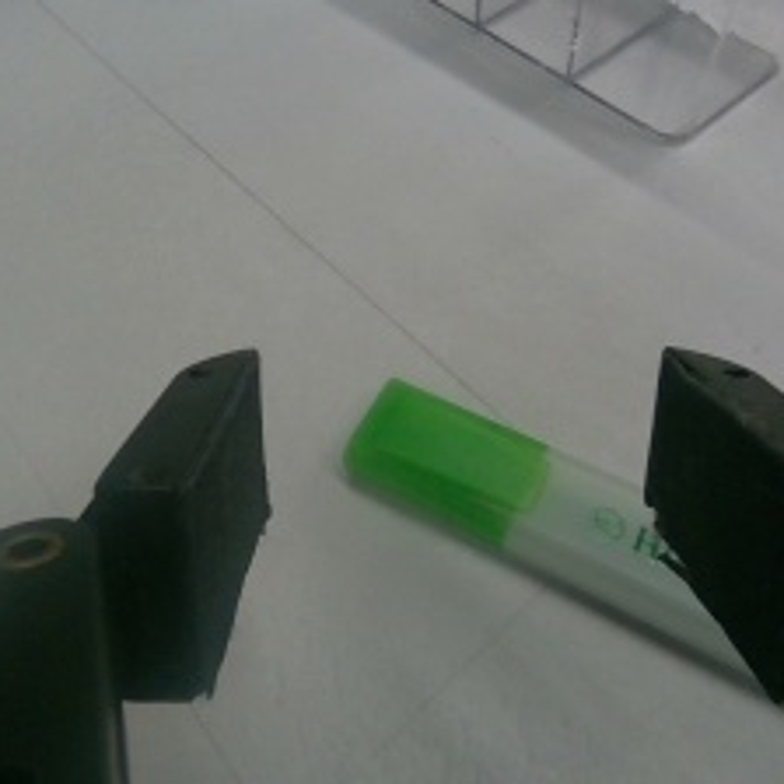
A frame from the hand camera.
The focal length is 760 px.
The length of the green cap at [432, 453] is about 0.04 meters.
A grasp on the green cap at [432, 453] requires a jaw opening of about 0.02 meters.
